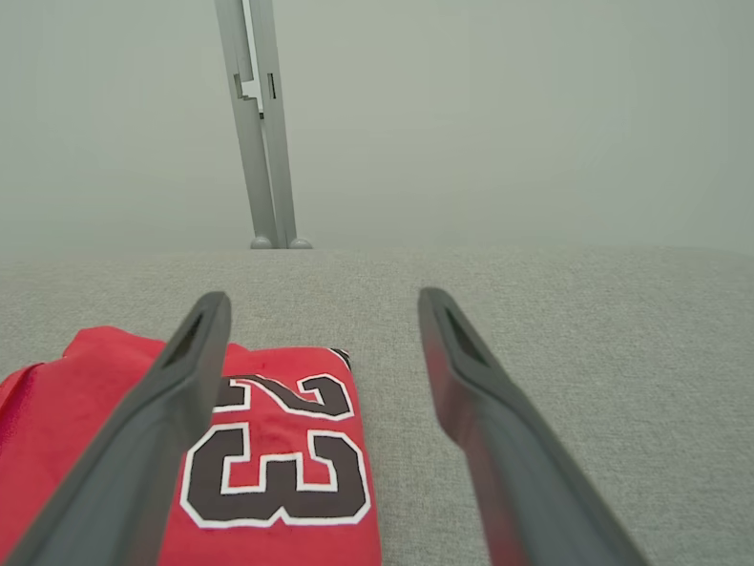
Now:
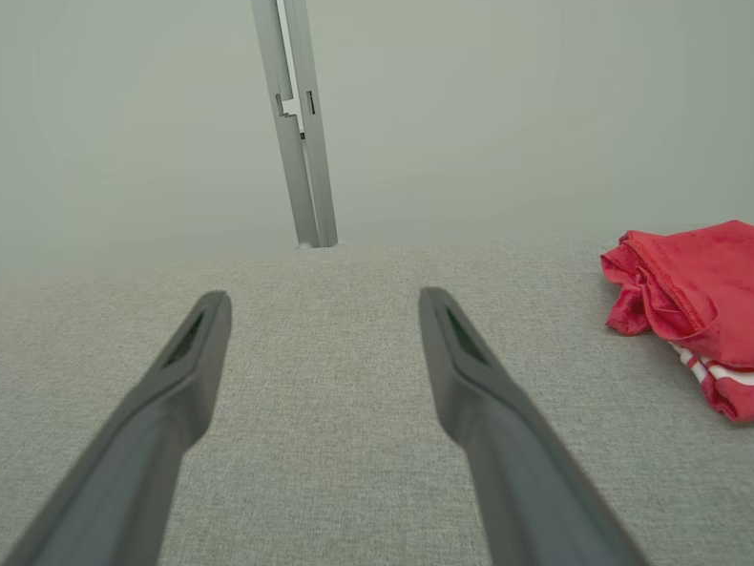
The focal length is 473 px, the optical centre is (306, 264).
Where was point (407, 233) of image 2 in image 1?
[367, 232]
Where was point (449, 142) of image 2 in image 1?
[415, 139]
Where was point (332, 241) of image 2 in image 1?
[289, 236]
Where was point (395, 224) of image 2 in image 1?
[356, 222]
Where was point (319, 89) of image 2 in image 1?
[281, 73]
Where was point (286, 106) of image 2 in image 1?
[246, 88]
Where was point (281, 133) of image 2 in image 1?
[238, 114]
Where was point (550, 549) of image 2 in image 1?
on the gripper
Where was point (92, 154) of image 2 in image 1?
[30, 127]
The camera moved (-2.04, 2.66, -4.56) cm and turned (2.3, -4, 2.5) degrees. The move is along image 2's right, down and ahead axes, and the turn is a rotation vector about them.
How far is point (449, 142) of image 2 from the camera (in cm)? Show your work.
Same point in image 1: (415, 139)
Lens distortion: small
With the camera's turn undone = (415, 139) rotated by (-2.3, 4, -2.5) degrees = (444, 152)
Disparity in y = 152 - 142 = 10 px
Pixels from centre = 152 - 264 = -112 px
Depth = (focal length · move down - pixels from centre · move ahead) / disparity = (473 · 2.66 - (-112) · (-4.56)) / 10 = (1258.18 - 510.72) / 10 = 747.46 / 10 = 74.7 cm
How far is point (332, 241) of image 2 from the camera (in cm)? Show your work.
Same point in image 1: (289, 236)
Lens distortion: small
With the camera's turn undone = (289, 236) rotated by (-2.3, 4, -2.5) degrees = (321, 255)
Disparity in y = 255 - 241 = 14 px
Pixels from centre = 255 - 264 = -9 px
Depth = (focal length · move down - pixels from centre · move ahead) / disparity = (473 · 2.66 - (-9) · (-4.56)) / 14 = (1258.18 - 41.04) / 14 = 1217.14 / 14 = 86.9 cm
